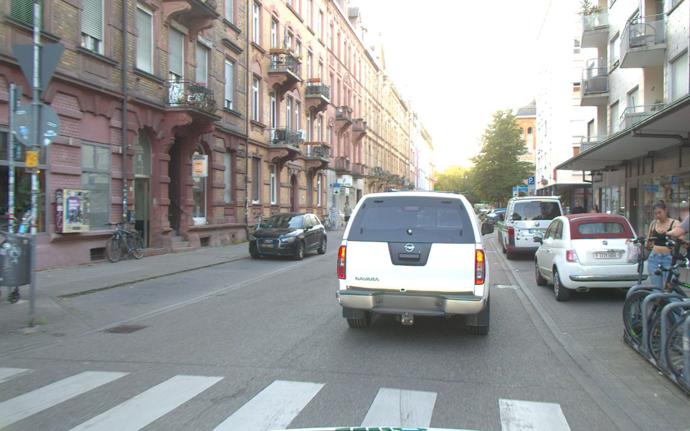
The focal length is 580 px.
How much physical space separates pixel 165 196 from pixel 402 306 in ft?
46.2

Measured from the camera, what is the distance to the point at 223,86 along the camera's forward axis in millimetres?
23620

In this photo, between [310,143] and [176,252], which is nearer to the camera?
[176,252]

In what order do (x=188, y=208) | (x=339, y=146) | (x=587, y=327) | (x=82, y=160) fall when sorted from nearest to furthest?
1. (x=587, y=327)
2. (x=82, y=160)
3. (x=188, y=208)
4. (x=339, y=146)

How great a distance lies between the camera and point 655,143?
19.4 metres

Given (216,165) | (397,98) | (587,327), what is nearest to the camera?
(587,327)

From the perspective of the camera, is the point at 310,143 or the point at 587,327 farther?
the point at 310,143

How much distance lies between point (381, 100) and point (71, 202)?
175 feet

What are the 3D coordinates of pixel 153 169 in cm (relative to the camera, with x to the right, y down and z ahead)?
(-637, -132, 1874)

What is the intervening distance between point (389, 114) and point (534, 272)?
188ft

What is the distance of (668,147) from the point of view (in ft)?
64.2

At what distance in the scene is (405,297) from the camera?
6.55 m

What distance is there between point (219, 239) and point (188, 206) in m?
2.58

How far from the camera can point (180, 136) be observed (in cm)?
2035

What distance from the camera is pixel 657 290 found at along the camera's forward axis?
20.1 feet

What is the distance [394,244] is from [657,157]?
18013 millimetres

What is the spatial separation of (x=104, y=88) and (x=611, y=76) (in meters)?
21.1

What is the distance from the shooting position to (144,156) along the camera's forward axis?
19.0m

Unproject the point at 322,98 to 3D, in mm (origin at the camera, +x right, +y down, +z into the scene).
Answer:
(-1747, -6633, 35466)

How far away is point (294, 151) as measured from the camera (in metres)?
30.4

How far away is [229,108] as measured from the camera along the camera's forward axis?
24.0 m

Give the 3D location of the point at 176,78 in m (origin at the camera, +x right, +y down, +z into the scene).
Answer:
(-6.11, -4.48, 20.38)

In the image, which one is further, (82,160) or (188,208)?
(188,208)
